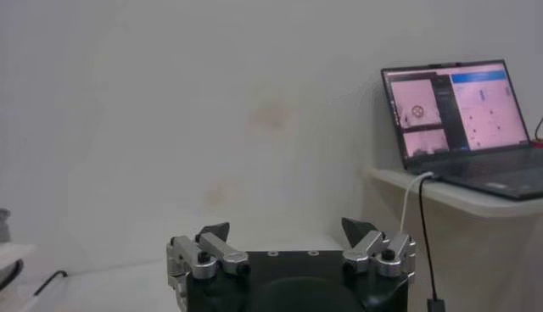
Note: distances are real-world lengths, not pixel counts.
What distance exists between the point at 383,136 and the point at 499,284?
1.753 ft

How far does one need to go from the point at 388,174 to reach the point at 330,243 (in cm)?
21.3

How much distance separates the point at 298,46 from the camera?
67.3cm

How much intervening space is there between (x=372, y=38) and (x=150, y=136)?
591 millimetres

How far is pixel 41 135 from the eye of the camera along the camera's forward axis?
603 millimetres

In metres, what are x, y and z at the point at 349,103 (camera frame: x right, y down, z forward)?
(0.193, -0.147, 0.708)

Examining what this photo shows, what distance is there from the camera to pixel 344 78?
2.295 ft

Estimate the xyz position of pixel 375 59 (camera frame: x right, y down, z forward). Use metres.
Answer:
(0.259, -0.258, 0.708)

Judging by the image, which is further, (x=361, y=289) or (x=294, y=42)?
(x=294, y=42)

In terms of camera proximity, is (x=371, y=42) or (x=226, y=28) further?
(x=371, y=42)

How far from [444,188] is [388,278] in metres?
0.412

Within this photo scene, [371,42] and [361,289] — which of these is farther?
[371,42]

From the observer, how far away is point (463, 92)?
0.695 m

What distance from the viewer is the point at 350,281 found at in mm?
139

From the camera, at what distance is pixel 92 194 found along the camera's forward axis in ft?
2.071

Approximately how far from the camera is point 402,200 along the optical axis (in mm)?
750

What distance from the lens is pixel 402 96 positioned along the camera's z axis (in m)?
0.669
